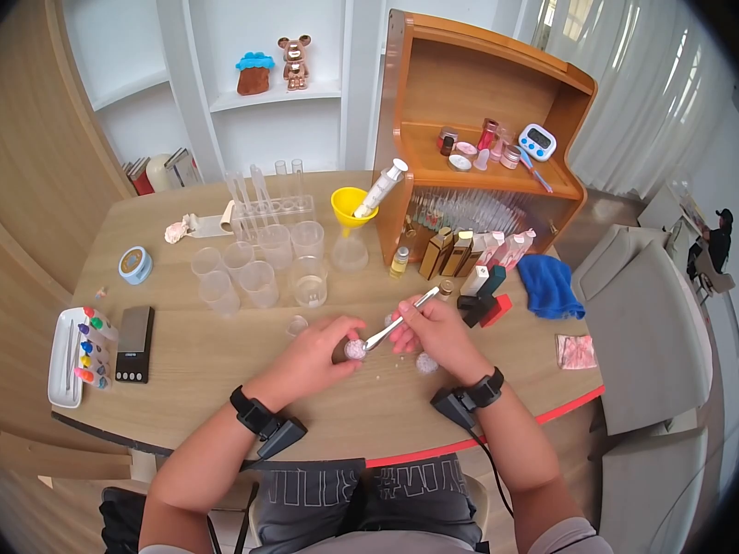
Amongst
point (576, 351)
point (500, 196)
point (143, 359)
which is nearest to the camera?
point (143, 359)

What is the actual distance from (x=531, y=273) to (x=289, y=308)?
0.45m

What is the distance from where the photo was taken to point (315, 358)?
32.6 centimetres

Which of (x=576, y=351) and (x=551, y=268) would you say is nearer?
(x=576, y=351)

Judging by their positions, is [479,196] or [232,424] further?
[479,196]

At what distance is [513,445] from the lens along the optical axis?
30.2 centimetres

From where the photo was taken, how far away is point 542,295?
1.524ft

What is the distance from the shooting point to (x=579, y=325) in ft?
1.54

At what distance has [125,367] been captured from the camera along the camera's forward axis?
1.037ft

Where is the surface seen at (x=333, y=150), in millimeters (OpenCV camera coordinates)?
(-181, -654, 1359)

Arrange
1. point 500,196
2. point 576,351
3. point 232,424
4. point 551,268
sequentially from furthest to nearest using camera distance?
point 500,196, point 551,268, point 576,351, point 232,424

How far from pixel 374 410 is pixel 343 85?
123.7 cm

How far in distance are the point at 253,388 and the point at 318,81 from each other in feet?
4.17

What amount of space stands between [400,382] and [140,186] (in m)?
1.62

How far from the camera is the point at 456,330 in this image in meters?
0.34

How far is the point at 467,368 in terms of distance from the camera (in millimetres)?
329

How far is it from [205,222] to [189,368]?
0.31m

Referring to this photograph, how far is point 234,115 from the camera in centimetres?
114.7

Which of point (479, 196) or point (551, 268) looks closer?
point (551, 268)

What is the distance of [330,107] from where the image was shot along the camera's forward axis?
1.16 m

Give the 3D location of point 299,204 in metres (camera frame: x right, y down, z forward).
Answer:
(-0.114, -0.118, 0.443)

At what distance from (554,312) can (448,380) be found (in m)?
0.25

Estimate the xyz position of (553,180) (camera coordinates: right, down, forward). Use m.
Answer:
(0.336, -0.173, 0.414)
